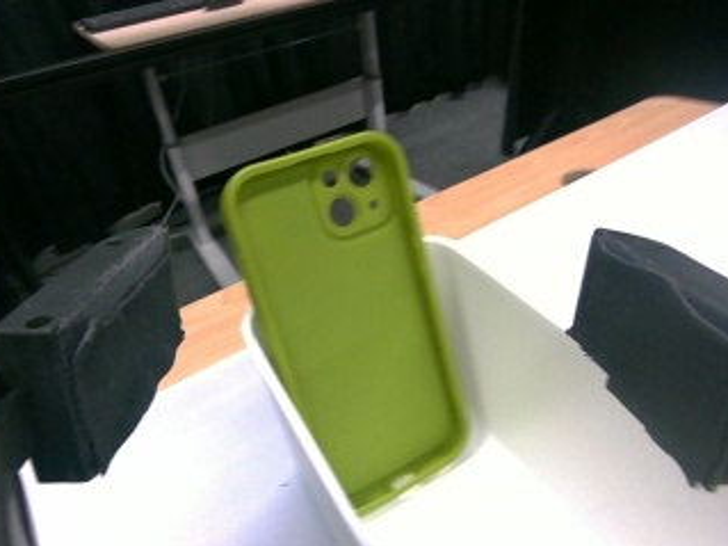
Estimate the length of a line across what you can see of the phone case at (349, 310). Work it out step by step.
Actual size ≈ 15.3 cm
Edges: (303, 152), (403, 489)
Apparent size = √((403 − 303)² + (489 − 152)²) = 352 px
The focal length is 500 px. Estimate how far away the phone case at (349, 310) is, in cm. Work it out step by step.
Distance = focal length × actual size / apparent size = 500 × 15.3 / 352 = 21.7 cm
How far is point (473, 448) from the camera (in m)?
0.235
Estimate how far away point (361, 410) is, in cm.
21.7
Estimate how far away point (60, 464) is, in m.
0.071
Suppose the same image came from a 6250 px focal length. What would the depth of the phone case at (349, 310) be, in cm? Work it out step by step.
Distance = focal length × actual size / apparent size = 6250 × 15.3 / 352 = 271.7 cm
